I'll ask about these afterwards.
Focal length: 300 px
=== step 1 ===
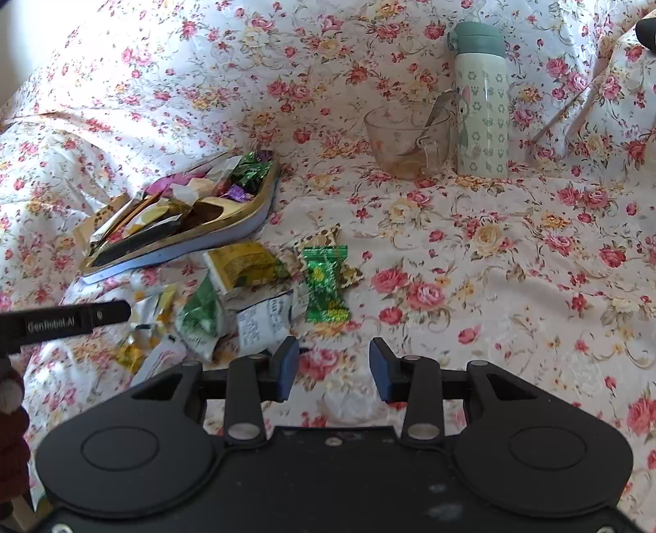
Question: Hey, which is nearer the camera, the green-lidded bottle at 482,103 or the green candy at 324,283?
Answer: the green candy

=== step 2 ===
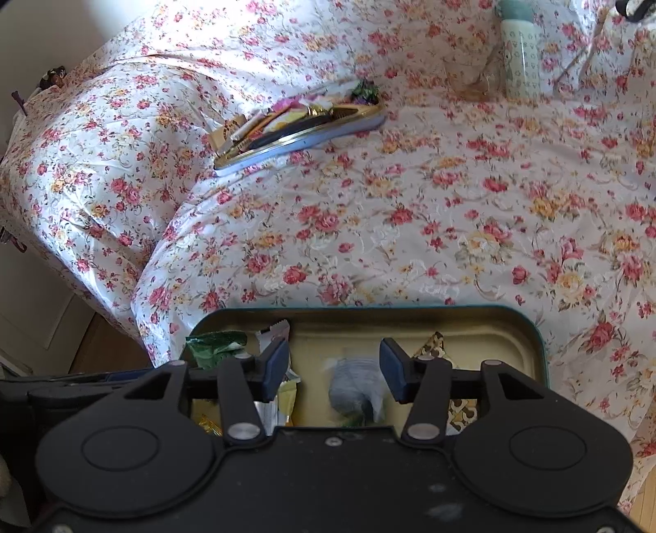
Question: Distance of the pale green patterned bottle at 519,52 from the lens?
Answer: 340 mm

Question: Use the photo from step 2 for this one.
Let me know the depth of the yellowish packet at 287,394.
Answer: 232 mm

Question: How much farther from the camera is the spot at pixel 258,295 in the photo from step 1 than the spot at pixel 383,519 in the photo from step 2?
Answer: 214 mm

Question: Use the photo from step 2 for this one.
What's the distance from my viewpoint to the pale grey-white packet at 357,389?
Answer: 215 mm

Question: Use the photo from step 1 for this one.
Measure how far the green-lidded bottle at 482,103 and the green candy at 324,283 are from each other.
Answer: 264 mm

